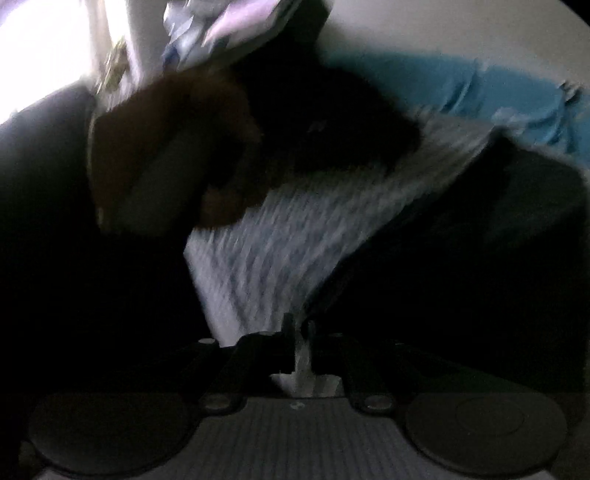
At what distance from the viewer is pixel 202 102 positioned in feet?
0.332

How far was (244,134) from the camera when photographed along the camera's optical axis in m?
0.112

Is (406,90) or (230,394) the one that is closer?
(230,394)

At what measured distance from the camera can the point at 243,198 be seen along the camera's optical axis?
14.4cm

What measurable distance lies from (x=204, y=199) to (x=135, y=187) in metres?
0.037

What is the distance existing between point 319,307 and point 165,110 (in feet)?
0.530

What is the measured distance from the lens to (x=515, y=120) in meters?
0.380

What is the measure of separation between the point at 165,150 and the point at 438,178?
32.5 centimetres

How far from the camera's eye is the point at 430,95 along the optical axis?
507mm

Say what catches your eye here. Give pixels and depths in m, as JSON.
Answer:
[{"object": "black garment", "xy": [497, 240], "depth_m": 0.215}]

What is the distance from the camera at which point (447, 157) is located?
1.189 ft

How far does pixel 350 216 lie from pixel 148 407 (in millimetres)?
249

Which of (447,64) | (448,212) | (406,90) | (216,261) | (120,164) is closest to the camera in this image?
(120,164)

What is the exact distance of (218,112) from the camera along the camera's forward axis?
4.14 inches

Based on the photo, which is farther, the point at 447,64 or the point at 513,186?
the point at 447,64

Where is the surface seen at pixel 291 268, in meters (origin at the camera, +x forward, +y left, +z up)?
(0.240, 0.004, -0.007)

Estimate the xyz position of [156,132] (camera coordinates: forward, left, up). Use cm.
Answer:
(9.9, 5.9, 5.3)

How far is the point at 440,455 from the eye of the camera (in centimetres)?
3.8
